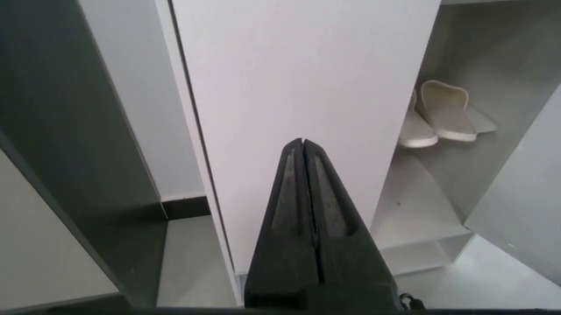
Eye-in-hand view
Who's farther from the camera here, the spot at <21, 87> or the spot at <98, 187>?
The spot at <98, 187>.
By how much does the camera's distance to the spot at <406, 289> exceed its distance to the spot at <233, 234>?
Roughly 171 millimeters.
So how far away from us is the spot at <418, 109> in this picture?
Roughly 453 millimeters.
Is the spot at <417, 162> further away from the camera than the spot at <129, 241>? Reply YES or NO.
YES.
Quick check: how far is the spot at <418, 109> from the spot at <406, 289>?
Roughly 352 millimeters.
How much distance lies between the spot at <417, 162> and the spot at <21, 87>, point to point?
Roughly 657 millimeters.
